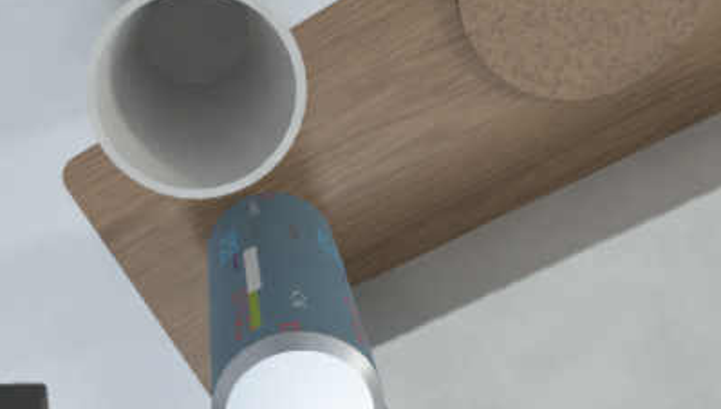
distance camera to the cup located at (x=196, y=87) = 396 mm.
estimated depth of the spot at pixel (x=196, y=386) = 451 mm.
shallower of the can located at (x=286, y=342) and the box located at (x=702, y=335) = The can.
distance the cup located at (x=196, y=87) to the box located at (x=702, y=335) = 215 mm.
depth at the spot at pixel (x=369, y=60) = 412 mm.
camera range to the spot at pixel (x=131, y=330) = 437 mm.
